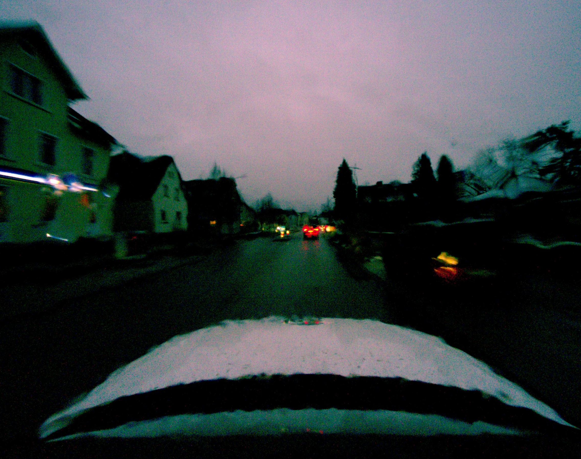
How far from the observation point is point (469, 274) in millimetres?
4259

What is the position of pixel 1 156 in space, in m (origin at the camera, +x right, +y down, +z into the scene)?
(-14.87, -3.74, 13.18)

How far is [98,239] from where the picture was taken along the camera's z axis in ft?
53.9

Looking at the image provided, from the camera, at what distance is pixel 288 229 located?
3272 cm

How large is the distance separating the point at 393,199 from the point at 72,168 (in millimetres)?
37958

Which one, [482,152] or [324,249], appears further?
[324,249]

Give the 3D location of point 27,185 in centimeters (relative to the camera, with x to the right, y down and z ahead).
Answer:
(-1452, -243, 1414)

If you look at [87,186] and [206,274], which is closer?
[206,274]

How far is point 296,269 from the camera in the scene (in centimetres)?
880

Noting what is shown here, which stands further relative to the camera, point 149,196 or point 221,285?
point 149,196

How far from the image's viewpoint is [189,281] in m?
7.63

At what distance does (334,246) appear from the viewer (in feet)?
52.9

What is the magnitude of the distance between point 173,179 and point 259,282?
27.2m

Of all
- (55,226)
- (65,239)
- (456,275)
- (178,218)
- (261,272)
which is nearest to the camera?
(456,275)

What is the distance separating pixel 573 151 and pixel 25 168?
206 feet

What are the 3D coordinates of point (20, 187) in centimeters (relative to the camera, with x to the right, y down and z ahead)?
(-1452, -227, 1379)

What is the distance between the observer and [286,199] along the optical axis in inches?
1028

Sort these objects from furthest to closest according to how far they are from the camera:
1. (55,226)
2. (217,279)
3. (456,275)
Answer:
(55,226), (217,279), (456,275)

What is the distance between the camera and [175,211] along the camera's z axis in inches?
1204

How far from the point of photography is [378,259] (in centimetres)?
937

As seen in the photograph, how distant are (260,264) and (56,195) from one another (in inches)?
595

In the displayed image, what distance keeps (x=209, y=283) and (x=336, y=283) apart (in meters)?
3.59

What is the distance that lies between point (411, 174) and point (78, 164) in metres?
50.5
